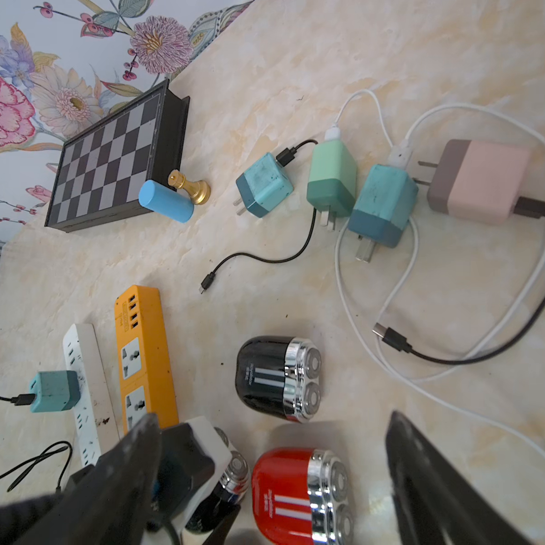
- Across, is the teal charger located at (386,199) bigger than 3 in? (Y/N)
= N.
- Which one is closer to the lens, the green adapter located at (332,169) or the teal adapter located at (53,384), in this image?
= green adapter
